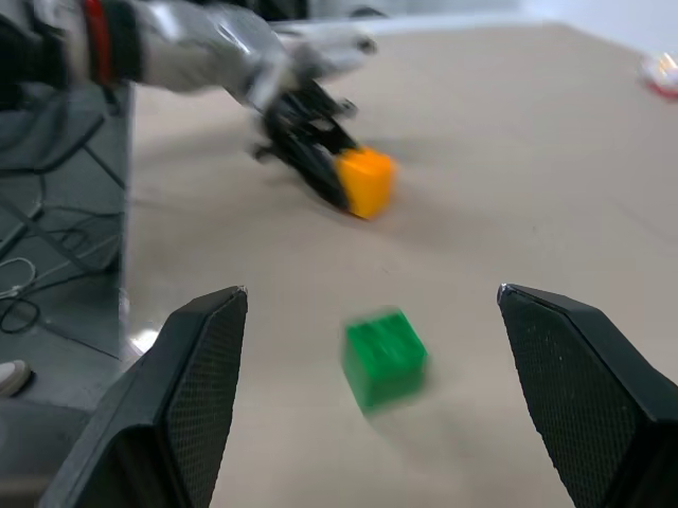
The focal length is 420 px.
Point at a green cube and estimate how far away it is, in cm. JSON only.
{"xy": [386, 358], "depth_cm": 18.8}
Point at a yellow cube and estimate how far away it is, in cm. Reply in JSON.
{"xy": [366, 180], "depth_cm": 30.5}
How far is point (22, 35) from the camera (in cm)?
25.3
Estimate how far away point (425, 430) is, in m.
0.197
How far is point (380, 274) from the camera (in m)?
0.278
